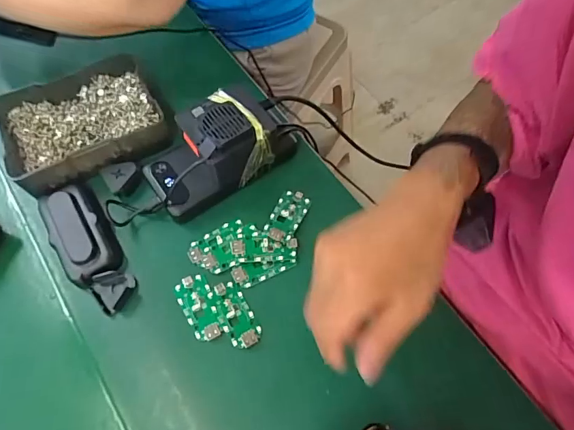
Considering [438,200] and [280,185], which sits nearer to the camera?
[438,200]

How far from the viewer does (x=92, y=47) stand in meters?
0.504

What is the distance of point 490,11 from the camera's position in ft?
4.879

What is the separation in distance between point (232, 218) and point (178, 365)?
14.9 cm

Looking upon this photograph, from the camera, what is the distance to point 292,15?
0.634 m

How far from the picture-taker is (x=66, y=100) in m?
0.470

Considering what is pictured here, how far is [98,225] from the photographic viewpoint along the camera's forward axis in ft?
1.324

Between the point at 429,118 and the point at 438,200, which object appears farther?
the point at 429,118

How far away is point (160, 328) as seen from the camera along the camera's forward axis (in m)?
0.376

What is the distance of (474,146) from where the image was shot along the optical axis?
1.111 feet

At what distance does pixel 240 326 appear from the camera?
1.233 feet

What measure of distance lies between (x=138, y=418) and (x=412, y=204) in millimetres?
286

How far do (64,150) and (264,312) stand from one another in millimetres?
285

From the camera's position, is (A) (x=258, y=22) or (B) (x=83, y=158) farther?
(A) (x=258, y=22)

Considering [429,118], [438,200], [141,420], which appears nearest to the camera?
[438,200]

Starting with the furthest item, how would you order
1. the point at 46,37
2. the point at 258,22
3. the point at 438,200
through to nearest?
the point at 258,22 → the point at 46,37 → the point at 438,200

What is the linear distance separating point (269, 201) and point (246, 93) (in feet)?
0.713

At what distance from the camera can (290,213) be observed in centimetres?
42.3

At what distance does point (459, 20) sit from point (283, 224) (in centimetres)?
143.5

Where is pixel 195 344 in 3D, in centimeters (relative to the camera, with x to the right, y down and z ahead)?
(-8.3, 11.7, 37.0)

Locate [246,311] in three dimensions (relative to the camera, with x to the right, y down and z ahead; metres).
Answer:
(-0.038, 0.091, 0.384)

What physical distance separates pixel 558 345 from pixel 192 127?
41.5 cm

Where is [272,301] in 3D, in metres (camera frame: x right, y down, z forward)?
(-0.014, 0.083, 0.394)
